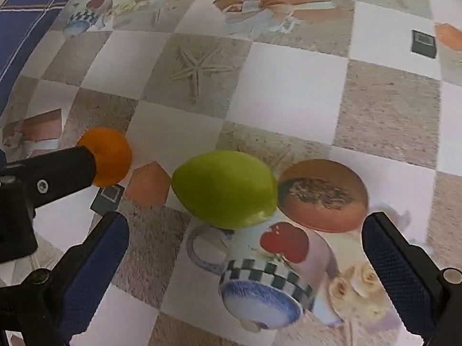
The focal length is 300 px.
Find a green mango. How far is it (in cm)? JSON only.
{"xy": [223, 189], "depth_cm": 13.4}
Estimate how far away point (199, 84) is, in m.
0.199
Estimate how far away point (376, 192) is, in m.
0.151
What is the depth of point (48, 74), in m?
0.242
